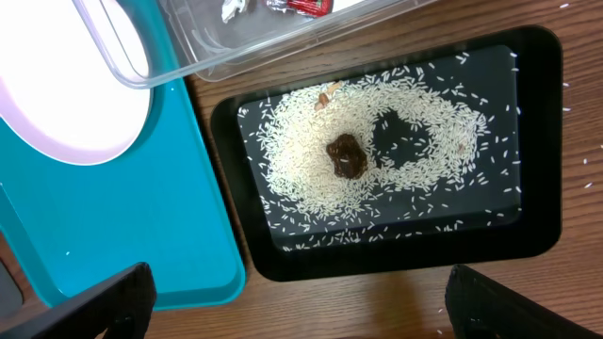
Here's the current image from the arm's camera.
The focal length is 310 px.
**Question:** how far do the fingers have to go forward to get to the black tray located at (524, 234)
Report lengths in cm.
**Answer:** Around 16.1 centimeters

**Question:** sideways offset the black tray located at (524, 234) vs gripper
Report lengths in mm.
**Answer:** 209 millimeters right

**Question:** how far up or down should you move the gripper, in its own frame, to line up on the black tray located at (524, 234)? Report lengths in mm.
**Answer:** 103 millimeters down

